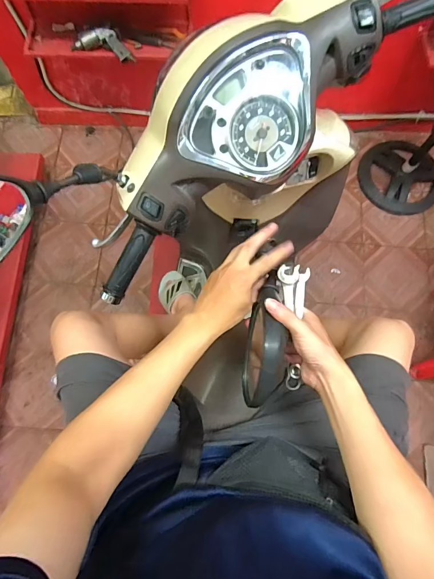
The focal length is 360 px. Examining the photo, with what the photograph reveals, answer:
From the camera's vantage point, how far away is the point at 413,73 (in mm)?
1618

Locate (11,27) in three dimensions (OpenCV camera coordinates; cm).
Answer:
(-80.5, -102.9, 140.5)

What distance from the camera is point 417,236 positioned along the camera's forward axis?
1677 mm

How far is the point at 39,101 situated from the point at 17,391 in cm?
132.3

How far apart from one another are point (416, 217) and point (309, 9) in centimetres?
150.0

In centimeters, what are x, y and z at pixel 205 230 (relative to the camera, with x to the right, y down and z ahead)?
(-3.6, -18.7, 114.5)

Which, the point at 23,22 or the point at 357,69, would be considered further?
the point at 23,22

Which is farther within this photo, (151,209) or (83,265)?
(83,265)

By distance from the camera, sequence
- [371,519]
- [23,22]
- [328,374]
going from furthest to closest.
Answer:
[23,22] → [328,374] → [371,519]

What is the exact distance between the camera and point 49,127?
1813 millimetres

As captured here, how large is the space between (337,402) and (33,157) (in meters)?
1.744

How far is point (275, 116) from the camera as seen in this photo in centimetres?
49.2

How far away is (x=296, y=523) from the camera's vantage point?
328mm

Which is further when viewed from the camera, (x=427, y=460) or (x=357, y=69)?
(x=427, y=460)

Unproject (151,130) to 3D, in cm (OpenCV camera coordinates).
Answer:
(-9.4, -22.6, 51.0)

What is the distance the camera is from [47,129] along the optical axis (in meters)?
1.799

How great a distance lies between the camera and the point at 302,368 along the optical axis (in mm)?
486

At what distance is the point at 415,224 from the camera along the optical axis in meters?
1.707

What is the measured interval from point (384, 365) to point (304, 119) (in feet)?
1.323

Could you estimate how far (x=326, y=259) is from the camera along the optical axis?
1.644 m

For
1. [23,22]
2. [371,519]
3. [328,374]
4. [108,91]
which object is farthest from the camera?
[108,91]

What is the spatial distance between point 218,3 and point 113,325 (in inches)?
48.25

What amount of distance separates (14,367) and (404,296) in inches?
66.75
